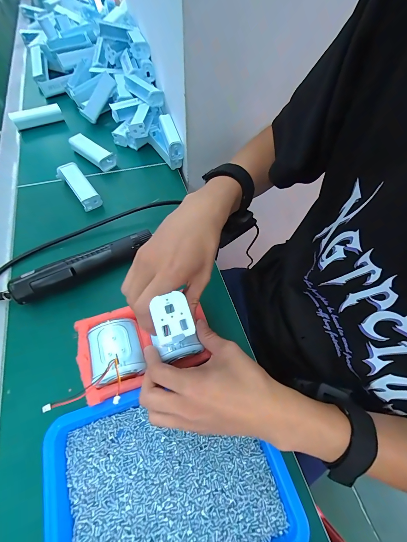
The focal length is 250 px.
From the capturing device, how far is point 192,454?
0.26m

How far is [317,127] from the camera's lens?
26.9 cm

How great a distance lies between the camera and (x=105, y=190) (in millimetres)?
523

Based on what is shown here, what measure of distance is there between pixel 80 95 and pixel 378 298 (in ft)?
2.38

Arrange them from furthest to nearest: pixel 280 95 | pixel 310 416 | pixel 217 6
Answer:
pixel 280 95, pixel 217 6, pixel 310 416

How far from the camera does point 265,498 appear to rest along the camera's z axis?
0.786 ft

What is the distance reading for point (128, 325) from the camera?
10.80 inches

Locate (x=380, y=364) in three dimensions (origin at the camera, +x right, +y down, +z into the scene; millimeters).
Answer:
(182, 97, 258)

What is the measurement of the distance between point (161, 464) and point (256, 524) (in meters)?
0.10

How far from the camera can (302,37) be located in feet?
1.42

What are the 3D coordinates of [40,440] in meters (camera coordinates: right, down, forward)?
(-0.186, 0.193, 0.288)

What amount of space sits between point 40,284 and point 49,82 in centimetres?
58.9

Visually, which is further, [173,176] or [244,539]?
[173,176]

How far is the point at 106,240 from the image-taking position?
16.81 inches

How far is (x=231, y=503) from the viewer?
0.781ft

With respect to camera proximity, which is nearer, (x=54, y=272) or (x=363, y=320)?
(x=363, y=320)

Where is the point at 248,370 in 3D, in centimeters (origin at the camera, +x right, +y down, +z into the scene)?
(4.1, 9.0, 22.6)

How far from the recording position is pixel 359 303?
270 millimetres

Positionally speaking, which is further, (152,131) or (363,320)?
(152,131)

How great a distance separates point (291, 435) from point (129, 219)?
37.3 cm

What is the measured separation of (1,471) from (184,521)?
194mm

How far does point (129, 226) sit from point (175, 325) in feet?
1.00

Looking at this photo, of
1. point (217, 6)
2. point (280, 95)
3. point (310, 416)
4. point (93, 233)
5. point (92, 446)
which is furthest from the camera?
point (280, 95)
